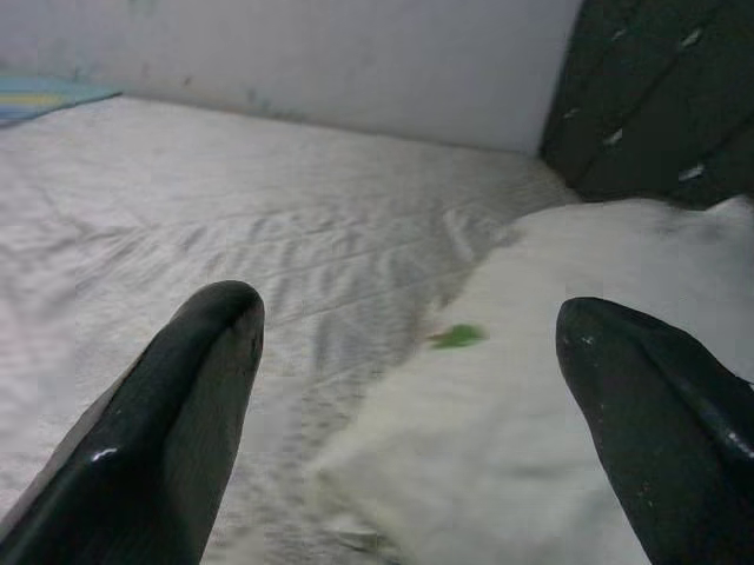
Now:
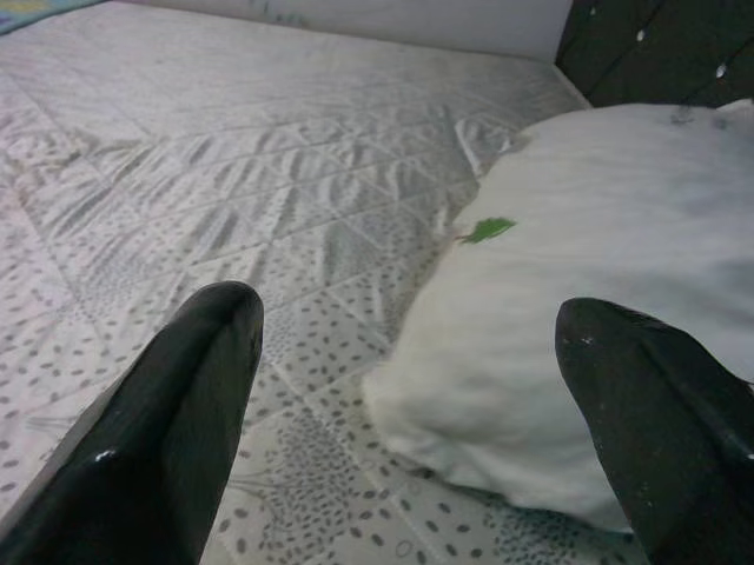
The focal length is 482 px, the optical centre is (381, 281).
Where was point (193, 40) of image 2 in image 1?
[194, 132]
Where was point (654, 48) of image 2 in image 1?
[631, 147]
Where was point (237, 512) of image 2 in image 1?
out of view
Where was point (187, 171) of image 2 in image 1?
[178, 259]
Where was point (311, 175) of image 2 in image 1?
[303, 264]
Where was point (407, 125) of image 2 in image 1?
[398, 215]
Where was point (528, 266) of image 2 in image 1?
[527, 370]
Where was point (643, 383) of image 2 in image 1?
on the gripper
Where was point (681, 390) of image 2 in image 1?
on the gripper
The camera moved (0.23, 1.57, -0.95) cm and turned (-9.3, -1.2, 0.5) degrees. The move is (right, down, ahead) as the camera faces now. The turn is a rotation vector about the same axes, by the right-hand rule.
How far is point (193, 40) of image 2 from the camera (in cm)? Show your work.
Same point in image 1: (194, 132)
Lens distortion: small
Corrected for the turn = (194, 132) rotated by (9.3, 1.2, -0.5) degrees = (192, 44)
Parallax in y = 44 - 40 = 4 px, too small to triangulate
Depth by eye ≈ 104.6 cm
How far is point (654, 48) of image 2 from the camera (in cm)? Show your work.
Same point in image 1: (631, 147)
Lens distortion: small
Corrected for the turn = (631, 147) rotated by (9.3, 1.2, -0.5) degrees = (659, 53)
Parallax in x = 659 - 654 = 5 px, too small to triangulate
Depth by eye ≈ 81.1 cm
